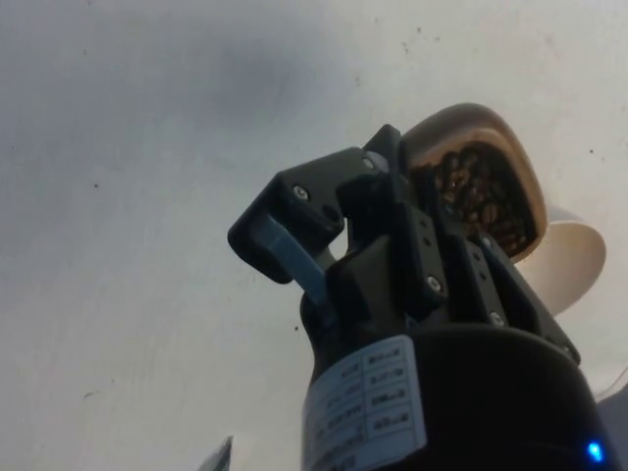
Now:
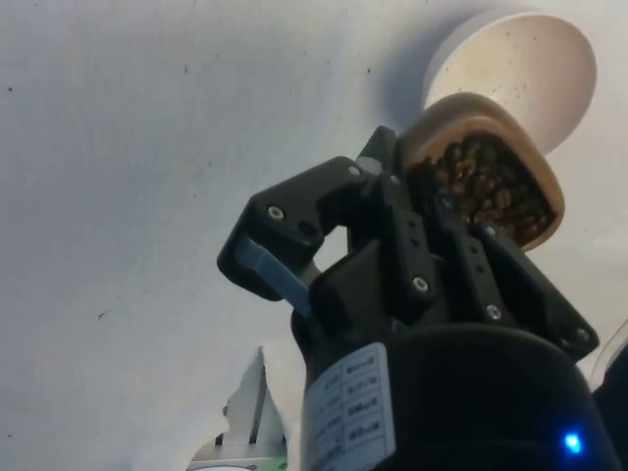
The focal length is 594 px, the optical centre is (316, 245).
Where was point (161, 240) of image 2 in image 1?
[179, 334]
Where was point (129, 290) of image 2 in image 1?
[127, 375]
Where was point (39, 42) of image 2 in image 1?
[144, 152]
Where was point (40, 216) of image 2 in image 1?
[71, 299]
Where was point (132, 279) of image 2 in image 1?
[136, 365]
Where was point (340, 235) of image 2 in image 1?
hidden
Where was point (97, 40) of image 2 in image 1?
[200, 160]
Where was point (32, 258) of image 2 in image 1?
[43, 336]
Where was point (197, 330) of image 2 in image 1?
[178, 417]
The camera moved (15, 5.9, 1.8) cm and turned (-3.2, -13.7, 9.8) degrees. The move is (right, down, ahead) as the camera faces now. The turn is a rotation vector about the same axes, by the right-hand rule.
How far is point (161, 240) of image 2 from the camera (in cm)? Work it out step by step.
Match in image 1: (179, 334)
Lens distortion: small
Corrected for the turn = (179, 334) rotated by (3.2, 13.7, -9.8) degrees = (337, 308)
Parallax in x = 337 - 161 = 176 px
Pixels from centre = 337 - 316 = 21 px
Depth = (focal length * move right - pixels from centre * move ahead) / parallax = (594 * 15 - 21 * 1.8) / 176 = (8910 - 37.8) / 176 = 8872.2 / 176 = 50.4 cm
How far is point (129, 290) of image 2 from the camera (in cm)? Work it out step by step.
Match in image 1: (127, 375)
Lens distortion: small
Corrected for the turn = (127, 375) rotated by (3.2, 13.7, -9.8) degrees = (296, 353)
Parallax in x = 296 - 129 = 167 px
Pixels from centre = 296 - 316 = -20 px
Depth = (focal length * move right - pixels from centre * move ahead) / parallax = (594 * 15 - (-20) * 1.8) / 167 = (8910 - (-36)) / 167 = 8946 / 167 = 53.6 cm
